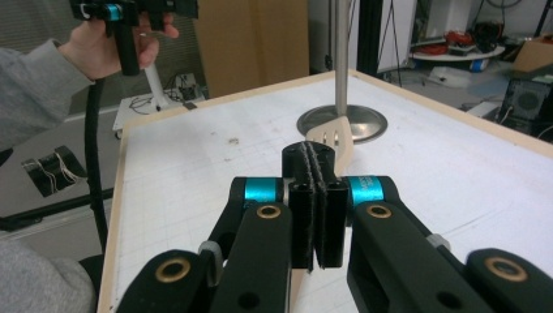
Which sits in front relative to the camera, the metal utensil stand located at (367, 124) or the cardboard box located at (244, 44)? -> Pretty sure it's the metal utensil stand.
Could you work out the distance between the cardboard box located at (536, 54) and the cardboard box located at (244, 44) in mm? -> ~2070mm
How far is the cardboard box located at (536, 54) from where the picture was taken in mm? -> The depth is 2013mm.
